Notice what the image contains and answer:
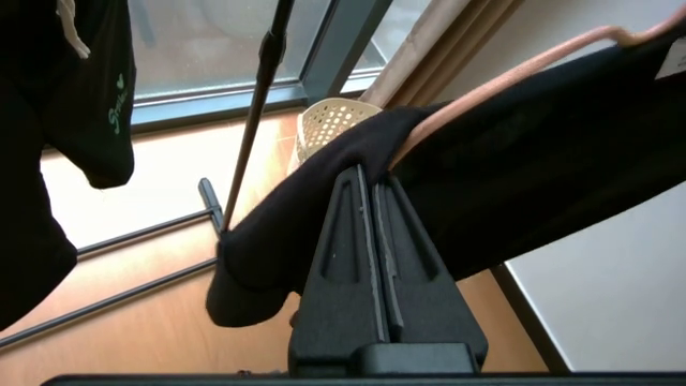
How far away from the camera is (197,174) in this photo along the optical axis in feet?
4.057

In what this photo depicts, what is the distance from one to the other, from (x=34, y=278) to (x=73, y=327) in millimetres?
675

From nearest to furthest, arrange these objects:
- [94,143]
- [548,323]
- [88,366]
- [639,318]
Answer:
[94,143] → [88,366] → [639,318] → [548,323]

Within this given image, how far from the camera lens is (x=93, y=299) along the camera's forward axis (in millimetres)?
957

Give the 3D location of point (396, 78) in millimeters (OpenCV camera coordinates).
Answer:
(212, -418, 1277)

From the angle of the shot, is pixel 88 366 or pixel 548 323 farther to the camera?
pixel 548 323

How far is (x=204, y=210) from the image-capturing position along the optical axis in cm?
115.5

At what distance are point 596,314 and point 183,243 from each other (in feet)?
4.656

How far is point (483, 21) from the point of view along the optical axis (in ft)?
3.450

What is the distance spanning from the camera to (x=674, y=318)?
1014 millimetres

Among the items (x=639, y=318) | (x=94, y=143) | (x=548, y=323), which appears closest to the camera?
(x=94, y=143)

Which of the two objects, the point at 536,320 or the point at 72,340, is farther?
the point at 536,320

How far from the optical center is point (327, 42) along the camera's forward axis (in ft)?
4.152

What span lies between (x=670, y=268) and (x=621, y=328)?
274mm

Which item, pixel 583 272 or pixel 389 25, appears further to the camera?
pixel 389 25

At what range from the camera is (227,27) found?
115.0cm

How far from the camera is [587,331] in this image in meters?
1.231

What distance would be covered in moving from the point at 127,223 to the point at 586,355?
65.10 inches

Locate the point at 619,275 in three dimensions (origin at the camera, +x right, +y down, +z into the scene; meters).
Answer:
(0.903, 0.266, 1.100)

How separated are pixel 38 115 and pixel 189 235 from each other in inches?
32.15

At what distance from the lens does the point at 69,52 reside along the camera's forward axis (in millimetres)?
351

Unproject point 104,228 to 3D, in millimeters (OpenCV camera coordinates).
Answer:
(-706, 111, 1044)

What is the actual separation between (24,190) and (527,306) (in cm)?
157.5
